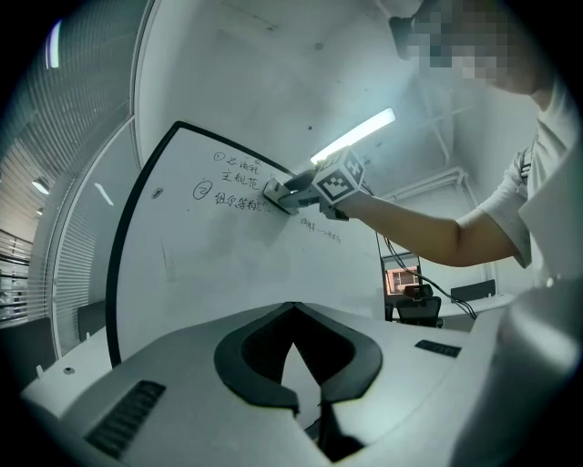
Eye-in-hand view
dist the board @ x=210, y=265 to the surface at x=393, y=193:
3003 mm
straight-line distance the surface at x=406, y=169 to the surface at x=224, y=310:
2820 mm
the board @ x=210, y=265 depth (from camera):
232 mm
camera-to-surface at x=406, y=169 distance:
1763 mm
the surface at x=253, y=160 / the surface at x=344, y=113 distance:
2365 mm
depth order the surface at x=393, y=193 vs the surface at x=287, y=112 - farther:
The surface at x=393, y=193
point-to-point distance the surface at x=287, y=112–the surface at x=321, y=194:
2418 mm
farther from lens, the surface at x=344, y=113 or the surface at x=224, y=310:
The surface at x=344, y=113
